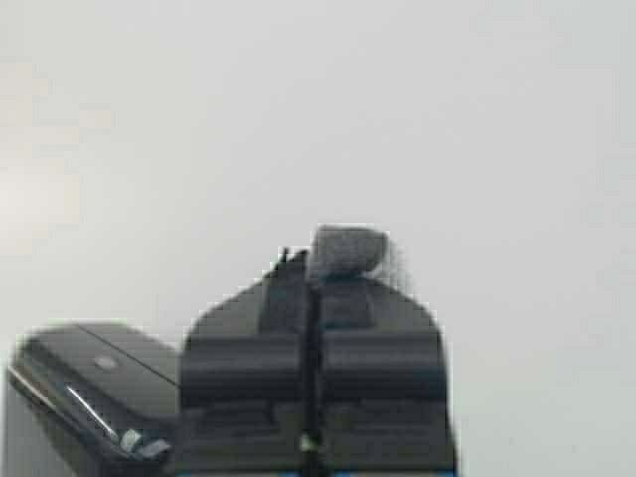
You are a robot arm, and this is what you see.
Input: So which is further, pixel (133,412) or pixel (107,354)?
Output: pixel (107,354)
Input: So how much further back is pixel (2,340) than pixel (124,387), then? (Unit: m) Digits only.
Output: 0.437
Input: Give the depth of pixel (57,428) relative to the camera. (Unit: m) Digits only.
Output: 0.532
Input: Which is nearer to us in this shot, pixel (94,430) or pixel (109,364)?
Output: pixel (94,430)
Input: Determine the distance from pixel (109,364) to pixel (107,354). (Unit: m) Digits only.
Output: 0.026
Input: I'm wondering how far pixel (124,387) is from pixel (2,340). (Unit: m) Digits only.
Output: 0.555
